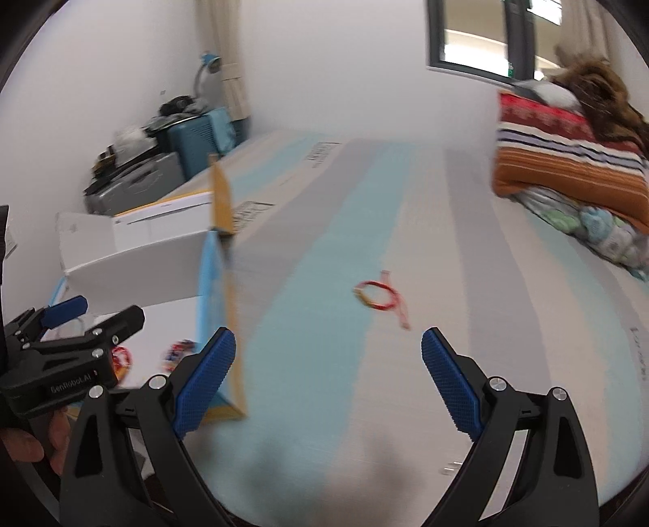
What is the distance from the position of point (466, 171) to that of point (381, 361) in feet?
2.872

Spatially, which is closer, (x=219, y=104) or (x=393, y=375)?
(x=393, y=375)

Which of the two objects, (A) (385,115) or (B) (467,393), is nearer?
(B) (467,393)

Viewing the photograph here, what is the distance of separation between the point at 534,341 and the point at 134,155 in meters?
1.355

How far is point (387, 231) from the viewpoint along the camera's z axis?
542mm

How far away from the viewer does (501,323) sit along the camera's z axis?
0.323 metres

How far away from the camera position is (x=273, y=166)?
2.992 ft

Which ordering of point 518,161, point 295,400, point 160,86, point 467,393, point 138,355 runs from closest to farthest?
1. point 467,393
2. point 295,400
3. point 138,355
4. point 518,161
5. point 160,86

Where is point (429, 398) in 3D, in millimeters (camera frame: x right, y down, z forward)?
(117, 162, 252)

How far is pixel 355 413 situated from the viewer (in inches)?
9.70

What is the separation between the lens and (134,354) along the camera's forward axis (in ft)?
0.940

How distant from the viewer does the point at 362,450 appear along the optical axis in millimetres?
211

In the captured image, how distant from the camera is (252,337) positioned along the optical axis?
1.077 feet

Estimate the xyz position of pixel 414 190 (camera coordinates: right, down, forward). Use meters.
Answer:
(0.257, -0.226, 0.718)

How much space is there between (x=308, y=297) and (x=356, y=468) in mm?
259

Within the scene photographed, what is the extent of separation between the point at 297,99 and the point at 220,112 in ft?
1.343

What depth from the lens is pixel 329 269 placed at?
1.439 feet

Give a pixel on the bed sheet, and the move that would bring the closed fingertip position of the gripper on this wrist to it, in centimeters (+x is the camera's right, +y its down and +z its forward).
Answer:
[467,243], offset (30.5, -8.2, 37.5)

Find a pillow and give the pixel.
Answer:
(568, 170)
